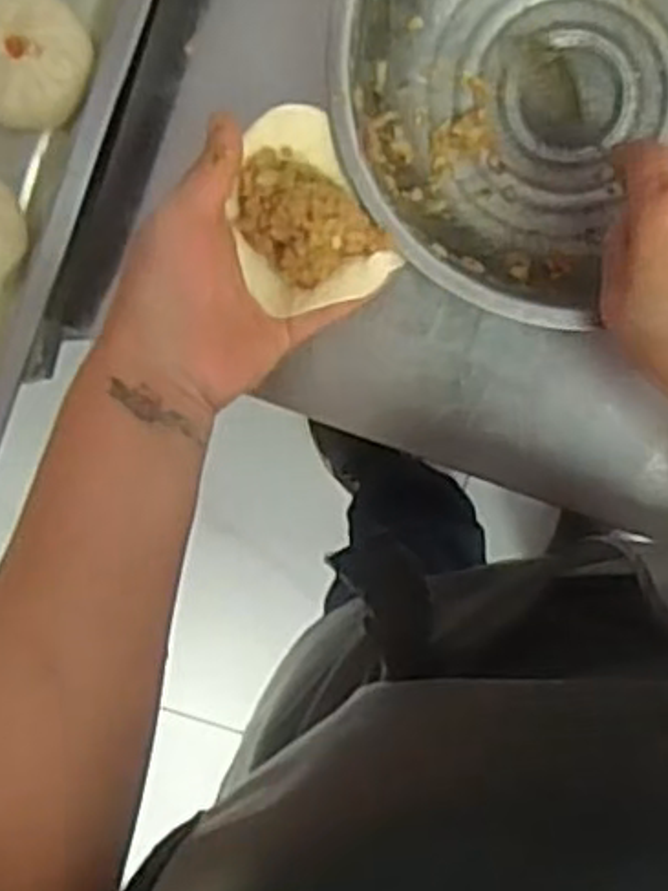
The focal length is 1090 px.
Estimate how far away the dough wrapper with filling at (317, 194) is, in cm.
50.4
